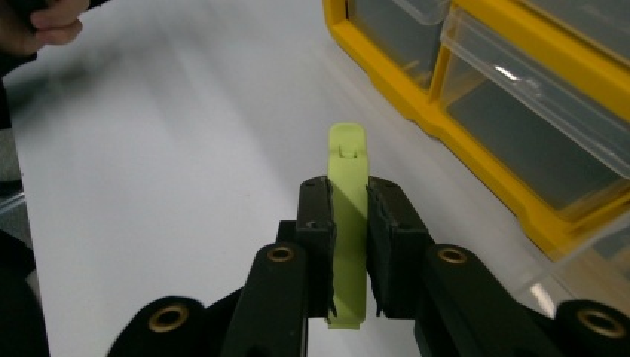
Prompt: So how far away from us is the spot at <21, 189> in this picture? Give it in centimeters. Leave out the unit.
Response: 29.7

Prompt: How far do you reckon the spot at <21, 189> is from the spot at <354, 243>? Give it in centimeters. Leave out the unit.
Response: 35.2

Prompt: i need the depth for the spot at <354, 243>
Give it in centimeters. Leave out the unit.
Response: 8.7

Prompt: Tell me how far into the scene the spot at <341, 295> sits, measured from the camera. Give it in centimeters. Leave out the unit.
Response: 8.5

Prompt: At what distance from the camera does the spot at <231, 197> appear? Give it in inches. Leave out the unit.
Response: 10.2

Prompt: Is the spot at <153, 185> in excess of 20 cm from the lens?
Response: Yep.

